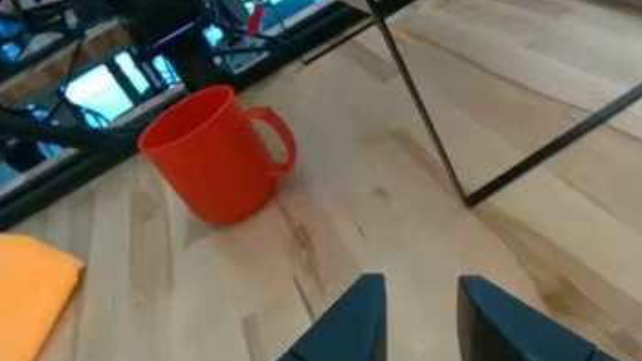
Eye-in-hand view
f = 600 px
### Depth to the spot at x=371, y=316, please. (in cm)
8.4 cm.

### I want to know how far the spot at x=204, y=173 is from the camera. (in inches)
18.9 in.

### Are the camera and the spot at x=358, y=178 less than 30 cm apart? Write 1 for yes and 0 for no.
0

